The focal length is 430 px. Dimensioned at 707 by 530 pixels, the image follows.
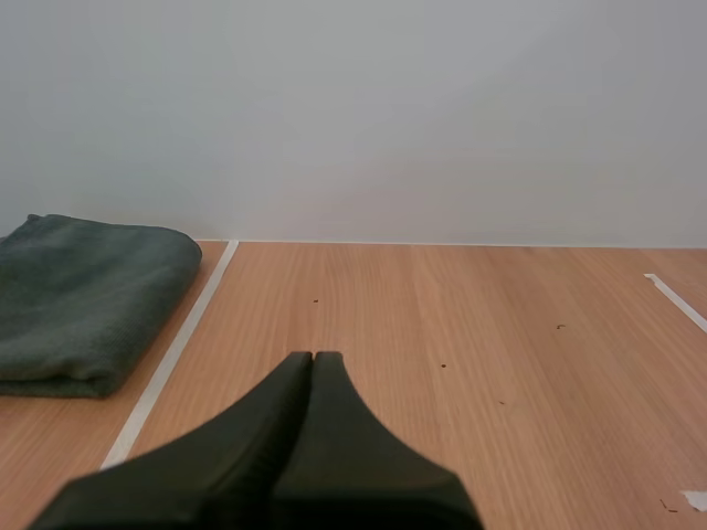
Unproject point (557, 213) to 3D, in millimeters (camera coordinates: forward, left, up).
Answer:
(475, -218, 54)

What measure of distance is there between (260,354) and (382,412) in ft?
0.351

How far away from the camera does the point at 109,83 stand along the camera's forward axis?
0.407 m

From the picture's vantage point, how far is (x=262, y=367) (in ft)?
1.050

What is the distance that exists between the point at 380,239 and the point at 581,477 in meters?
0.310

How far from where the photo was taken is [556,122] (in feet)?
1.391

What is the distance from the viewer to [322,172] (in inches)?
17.87

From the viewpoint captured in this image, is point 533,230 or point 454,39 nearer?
point 454,39

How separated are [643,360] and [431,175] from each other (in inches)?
10.02

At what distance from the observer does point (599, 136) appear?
0.431 m

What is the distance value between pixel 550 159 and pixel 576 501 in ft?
1.076

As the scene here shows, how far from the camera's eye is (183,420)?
0.906 feet

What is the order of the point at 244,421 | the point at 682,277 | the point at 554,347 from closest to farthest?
the point at 244,421 → the point at 554,347 → the point at 682,277

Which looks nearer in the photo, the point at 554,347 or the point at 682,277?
the point at 554,347

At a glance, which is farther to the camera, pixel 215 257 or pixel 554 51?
pixel 215 257

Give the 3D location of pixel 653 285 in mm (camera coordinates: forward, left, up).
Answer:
(424, -292, -23)

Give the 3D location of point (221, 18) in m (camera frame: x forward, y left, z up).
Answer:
(0.378, 0.124, 0.217)

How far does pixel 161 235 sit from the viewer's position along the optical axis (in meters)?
0.416

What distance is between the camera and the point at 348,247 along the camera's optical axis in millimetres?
483

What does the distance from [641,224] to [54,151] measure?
641 mm

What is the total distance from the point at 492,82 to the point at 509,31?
44mm

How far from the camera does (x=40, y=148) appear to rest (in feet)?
1.448

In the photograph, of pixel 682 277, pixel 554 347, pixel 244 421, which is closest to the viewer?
pixel 244 421
